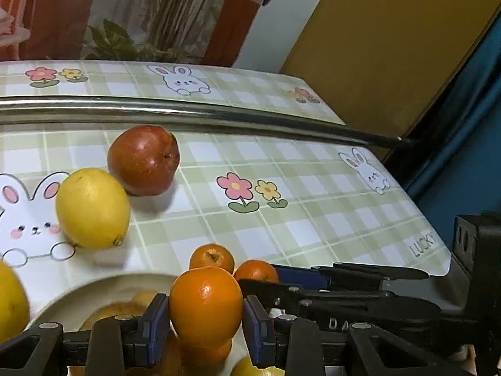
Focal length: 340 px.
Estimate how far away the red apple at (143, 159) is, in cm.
27.7
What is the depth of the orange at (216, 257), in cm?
26.7
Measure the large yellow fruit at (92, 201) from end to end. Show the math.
Actual size ≈ 5.6 cm
Edge pixels: (92, 168), (92, 248)
Size in the image = 248 - 168 = 80 px
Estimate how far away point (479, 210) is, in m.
0.460
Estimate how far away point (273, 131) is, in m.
0.449
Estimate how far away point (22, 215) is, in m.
0.240
